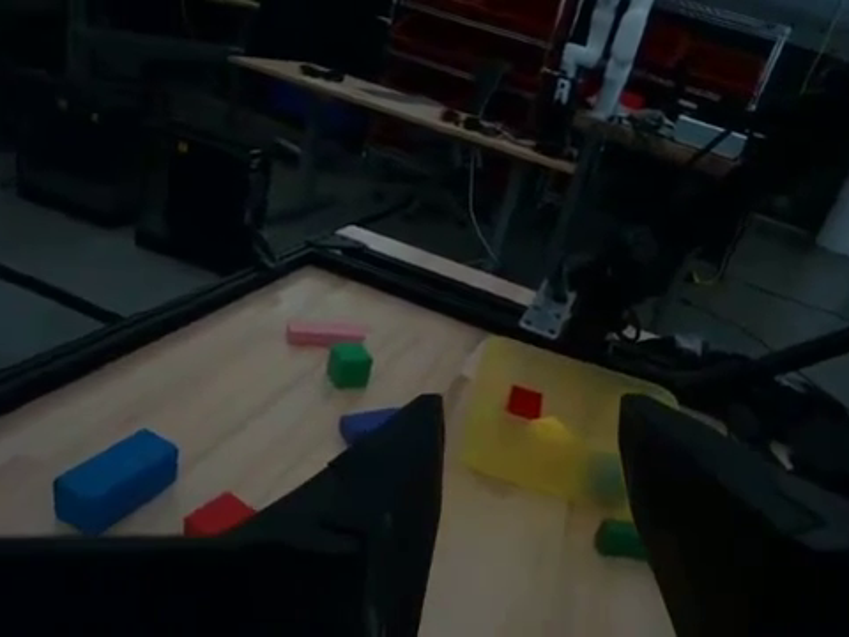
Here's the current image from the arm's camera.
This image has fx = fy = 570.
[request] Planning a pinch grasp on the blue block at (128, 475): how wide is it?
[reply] about 4.0 cm
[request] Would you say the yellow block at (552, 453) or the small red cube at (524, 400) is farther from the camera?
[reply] the small red cube
